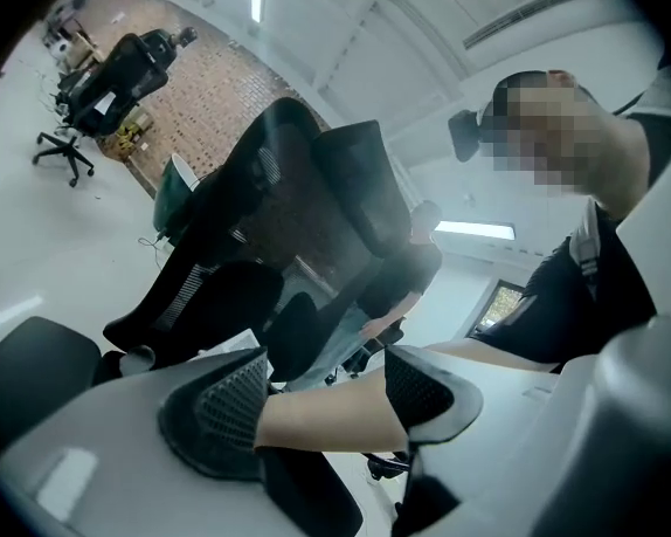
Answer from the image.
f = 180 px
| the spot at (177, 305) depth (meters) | 0.220 |
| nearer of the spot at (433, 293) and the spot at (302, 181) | spot at (302, 181) |
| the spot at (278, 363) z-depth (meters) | 0.421 |
